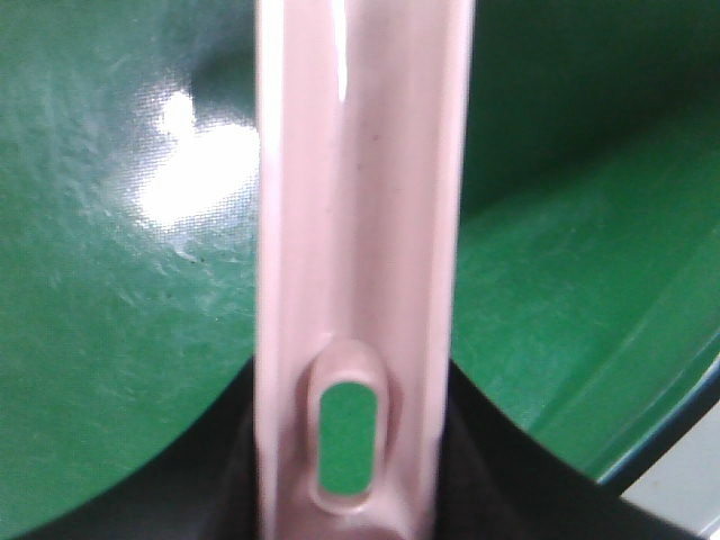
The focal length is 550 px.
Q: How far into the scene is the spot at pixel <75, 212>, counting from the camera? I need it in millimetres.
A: About 170 mm
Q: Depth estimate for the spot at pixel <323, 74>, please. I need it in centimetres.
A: About 11.0 cm
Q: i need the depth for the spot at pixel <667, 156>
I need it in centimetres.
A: About 16.2 cm
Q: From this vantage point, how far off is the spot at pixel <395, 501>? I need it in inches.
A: About 4.0 in
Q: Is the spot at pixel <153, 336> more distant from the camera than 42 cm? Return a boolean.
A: False
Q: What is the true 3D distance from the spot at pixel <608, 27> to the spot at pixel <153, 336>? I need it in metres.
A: About 0.168 m
